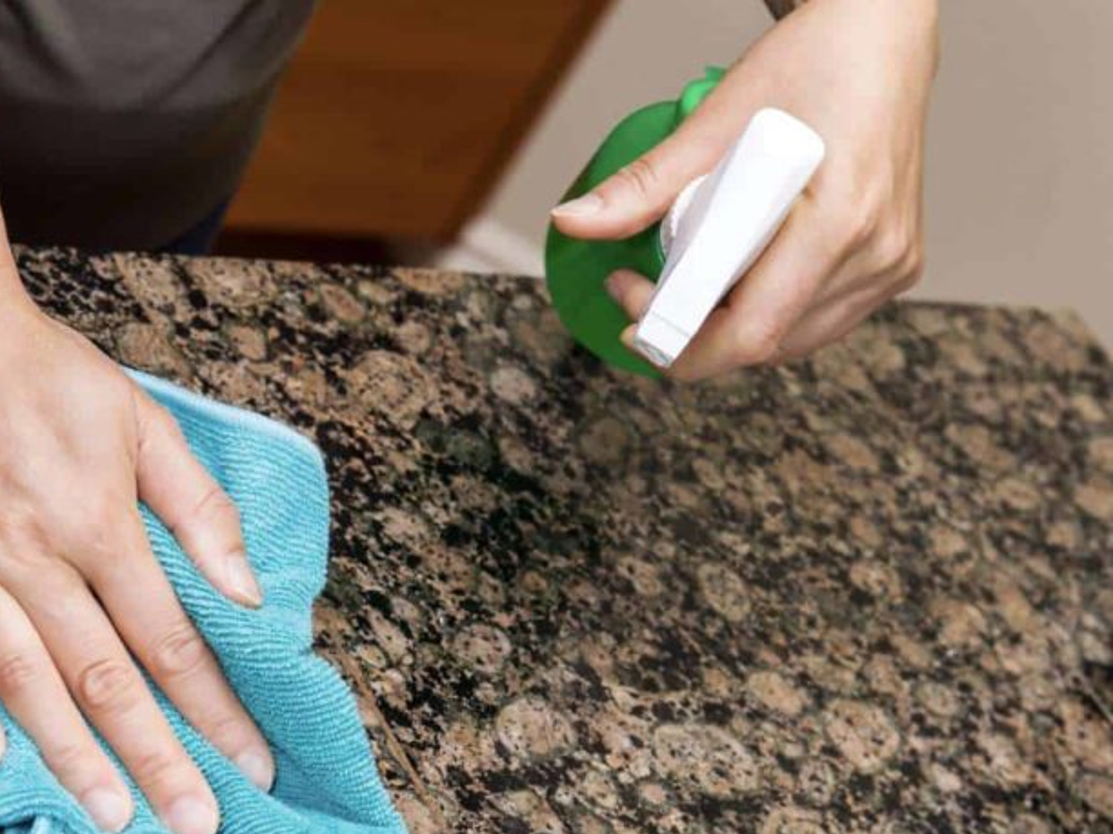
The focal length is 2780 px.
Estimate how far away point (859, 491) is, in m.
1.037
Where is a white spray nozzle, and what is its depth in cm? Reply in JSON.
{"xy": [724, 228], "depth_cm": 83.9}
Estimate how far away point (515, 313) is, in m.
1.032
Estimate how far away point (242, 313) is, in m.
0.961
